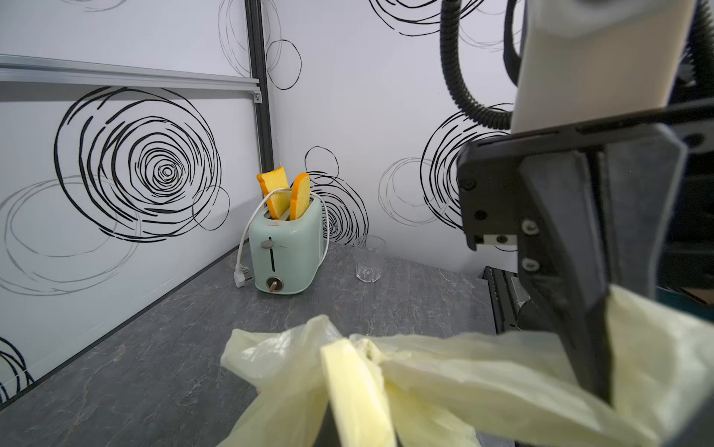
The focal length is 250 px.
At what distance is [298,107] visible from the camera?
75.2 centimetres

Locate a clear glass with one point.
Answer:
(370, 259)

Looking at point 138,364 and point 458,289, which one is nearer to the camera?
point 138,364

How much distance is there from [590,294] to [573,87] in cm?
7.4

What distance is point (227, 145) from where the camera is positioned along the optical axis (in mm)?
711

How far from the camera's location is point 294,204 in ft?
1.82

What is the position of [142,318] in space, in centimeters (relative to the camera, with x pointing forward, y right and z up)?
(51.1, -43.5, -17.6)

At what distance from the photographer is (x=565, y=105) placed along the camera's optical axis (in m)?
0.10

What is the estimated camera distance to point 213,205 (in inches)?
27.62

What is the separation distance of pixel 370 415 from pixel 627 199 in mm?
101

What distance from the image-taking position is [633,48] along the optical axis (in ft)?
0.27

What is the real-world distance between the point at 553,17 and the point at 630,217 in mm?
63

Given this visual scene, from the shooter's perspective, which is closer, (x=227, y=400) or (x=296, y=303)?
(x=227, y=400)

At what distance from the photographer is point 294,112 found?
0.76 m

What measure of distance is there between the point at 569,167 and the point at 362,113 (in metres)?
0.66

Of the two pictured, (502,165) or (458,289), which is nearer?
(502,165)

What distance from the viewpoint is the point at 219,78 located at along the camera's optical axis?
0.60 metres

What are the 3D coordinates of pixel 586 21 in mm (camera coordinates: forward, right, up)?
(75, 70, 58)
